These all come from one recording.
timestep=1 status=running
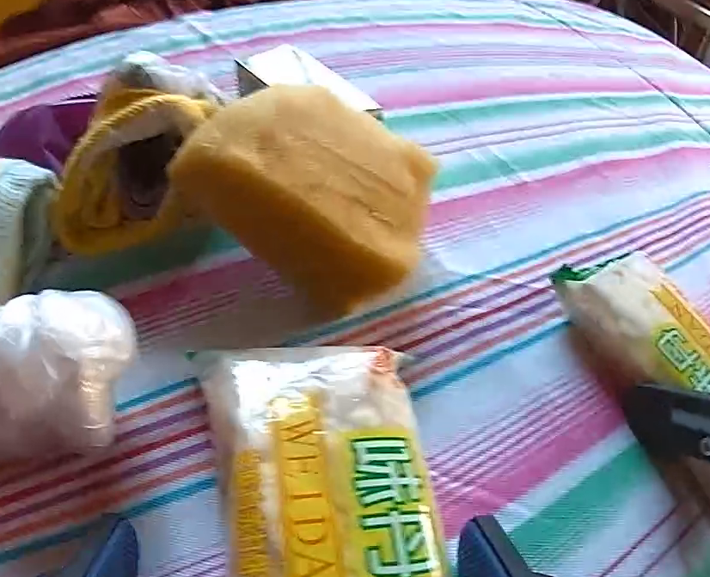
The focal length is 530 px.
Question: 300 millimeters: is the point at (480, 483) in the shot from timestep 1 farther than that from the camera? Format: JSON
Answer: {"value": false}

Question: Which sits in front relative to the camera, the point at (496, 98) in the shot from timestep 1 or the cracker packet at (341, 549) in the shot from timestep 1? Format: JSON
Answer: {"value": "cracker packet at (341, 549) in the shot from timestep 1"}

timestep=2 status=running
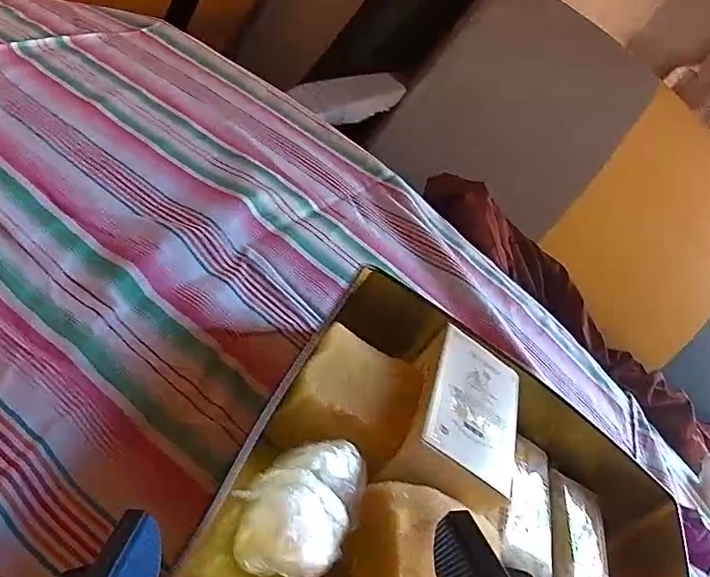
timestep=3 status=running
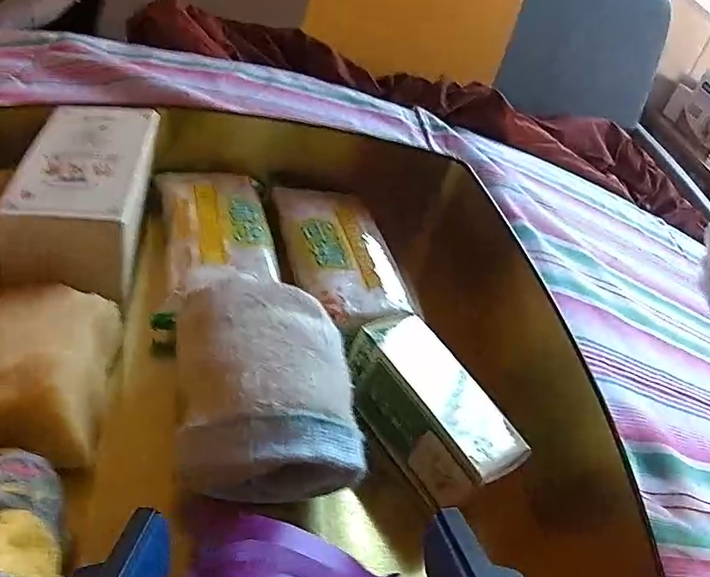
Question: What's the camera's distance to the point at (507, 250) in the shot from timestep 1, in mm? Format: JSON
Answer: {"value_mm": 197}

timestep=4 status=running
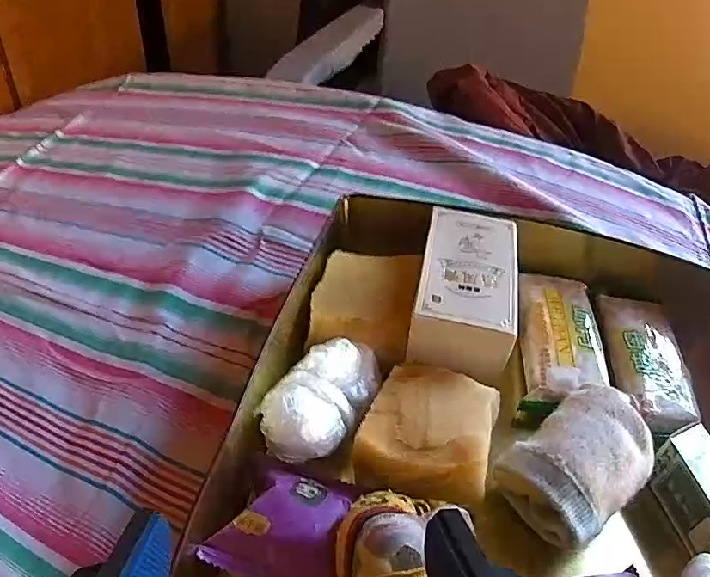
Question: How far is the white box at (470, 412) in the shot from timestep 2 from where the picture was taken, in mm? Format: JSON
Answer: {"value_mm": 236}

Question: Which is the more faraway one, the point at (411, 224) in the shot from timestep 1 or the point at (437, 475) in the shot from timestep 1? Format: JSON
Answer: {"value": "point at (411, 224) in the shot from timestep 1"}

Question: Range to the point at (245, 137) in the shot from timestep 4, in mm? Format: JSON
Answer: {"value_mm": 481}

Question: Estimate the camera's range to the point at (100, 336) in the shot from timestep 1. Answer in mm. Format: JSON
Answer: {"value_mm": 103}

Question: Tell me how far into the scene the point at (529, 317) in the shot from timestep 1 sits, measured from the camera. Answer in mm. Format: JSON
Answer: {"value_mm": 174}

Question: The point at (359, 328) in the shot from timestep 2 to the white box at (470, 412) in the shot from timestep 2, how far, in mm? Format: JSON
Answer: {"value_mm": 85}

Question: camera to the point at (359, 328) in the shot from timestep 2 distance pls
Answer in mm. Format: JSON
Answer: {"value_mm": 295}

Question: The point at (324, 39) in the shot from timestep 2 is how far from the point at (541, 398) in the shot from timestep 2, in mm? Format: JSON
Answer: {"value_mm": 1168}

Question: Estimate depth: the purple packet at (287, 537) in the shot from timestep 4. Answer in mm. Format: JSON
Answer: {"value_mm": 175}

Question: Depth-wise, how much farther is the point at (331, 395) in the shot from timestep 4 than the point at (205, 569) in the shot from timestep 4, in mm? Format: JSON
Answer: {"value_mm": 46}

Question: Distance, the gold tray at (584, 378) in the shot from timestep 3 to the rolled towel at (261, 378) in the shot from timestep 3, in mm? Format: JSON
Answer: {"value_mm": 118}

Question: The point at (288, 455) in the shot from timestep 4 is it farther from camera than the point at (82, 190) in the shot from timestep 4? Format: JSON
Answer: {"value": false}

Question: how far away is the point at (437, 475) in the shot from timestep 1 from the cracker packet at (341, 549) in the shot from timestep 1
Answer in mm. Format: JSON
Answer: {"value_mm": 45}

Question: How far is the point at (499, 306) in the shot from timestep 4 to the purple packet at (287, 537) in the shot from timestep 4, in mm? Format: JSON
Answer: {"value_mm": 146}

